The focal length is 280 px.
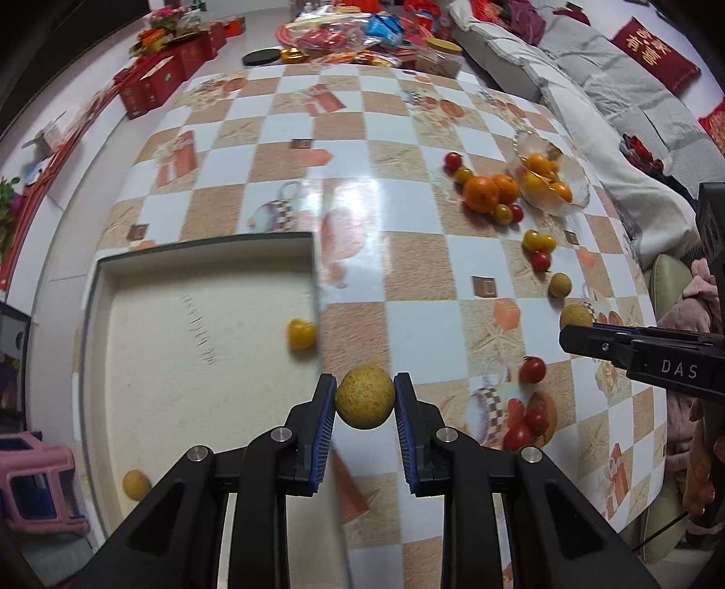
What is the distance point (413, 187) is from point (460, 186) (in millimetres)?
56

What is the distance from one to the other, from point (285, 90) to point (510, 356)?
17.66 inches

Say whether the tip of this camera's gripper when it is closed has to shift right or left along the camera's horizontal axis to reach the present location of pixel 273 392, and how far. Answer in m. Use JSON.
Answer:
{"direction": "left", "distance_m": 0.065}

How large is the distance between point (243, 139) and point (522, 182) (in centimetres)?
33.2

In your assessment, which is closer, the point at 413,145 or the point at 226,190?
the point at 226,190

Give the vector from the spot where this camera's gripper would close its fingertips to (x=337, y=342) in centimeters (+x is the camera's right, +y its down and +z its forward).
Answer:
(-2.0, -1.0, 7.5)

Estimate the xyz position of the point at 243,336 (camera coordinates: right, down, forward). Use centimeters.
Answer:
(-9.1, 2.0, 19.3)

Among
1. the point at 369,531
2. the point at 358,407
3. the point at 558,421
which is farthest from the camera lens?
the point at 558,421

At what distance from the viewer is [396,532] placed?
0.163 meters

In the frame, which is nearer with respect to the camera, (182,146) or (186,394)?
(186,394)

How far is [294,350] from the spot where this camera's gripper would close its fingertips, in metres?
0.083

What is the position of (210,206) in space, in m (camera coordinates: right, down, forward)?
(-0.152, -0.101, 0.232)

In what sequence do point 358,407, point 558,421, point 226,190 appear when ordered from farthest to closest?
1. point 226,190
2. point 558,421
3. point 358,407

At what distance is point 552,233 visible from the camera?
274 millimetres

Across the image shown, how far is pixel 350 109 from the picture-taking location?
300mm

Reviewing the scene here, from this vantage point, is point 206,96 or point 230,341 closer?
point 230,341

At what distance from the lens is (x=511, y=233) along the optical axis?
0.859 ft

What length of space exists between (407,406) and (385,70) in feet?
1.711

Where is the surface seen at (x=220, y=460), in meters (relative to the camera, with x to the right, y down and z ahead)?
(-0.043, 0.045, 0.067)

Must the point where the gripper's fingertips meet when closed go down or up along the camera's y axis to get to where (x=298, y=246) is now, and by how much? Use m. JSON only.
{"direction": "up", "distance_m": 0.083}

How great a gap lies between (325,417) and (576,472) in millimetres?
279

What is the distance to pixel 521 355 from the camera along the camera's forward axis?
21.9 cm

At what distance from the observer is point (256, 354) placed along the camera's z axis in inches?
7.52

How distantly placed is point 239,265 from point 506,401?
0.249 metres

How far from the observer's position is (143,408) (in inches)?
6.35

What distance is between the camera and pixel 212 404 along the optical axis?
174 millimetres

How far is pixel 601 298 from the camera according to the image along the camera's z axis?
10.00 inches
